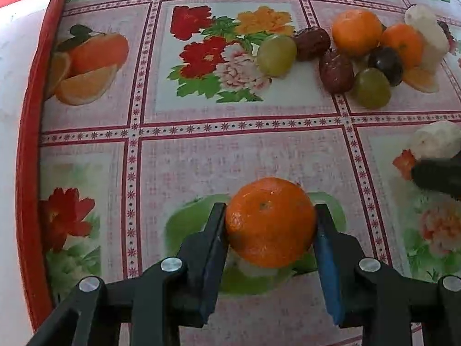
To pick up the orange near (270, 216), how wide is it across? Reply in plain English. Width-wise, the orange near (270, 216) comes in at 34mm.
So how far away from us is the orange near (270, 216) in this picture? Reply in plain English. In this image, the depth of the orange near (270, 216) is roughly 98mm.
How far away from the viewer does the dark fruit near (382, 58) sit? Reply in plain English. The dark fruit near (382, 58) appears at a camera distance of 167mm.
